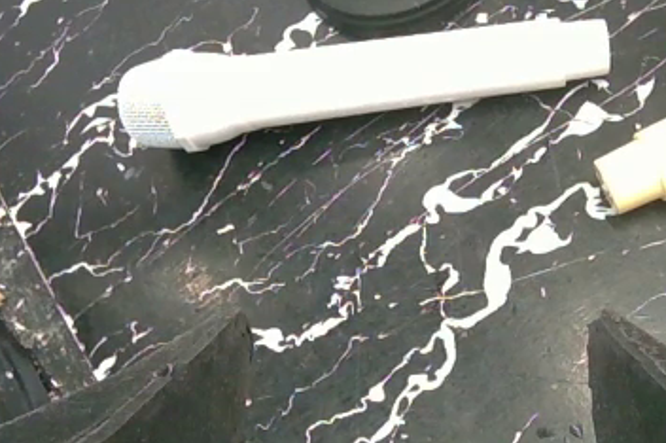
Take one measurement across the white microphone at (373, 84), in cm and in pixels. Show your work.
True size ≈ 23.0 cm
Opposite edges: (120, 106), (608, 65)
Size in the image = √((608 - 120)² + (106 - 65)²) = 490 px
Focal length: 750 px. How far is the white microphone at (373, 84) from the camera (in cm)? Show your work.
Distance from the camera = focal length × true size / size in the image = 750 × 23.0 / 490 = 35.2 cm
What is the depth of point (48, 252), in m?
0.383
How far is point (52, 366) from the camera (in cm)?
36.3
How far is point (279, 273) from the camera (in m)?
0.348
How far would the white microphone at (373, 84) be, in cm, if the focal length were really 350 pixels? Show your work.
Distance from the camera = focal length × true size / size in the image = 350 × 23.0 / 490 = 16.4 cm
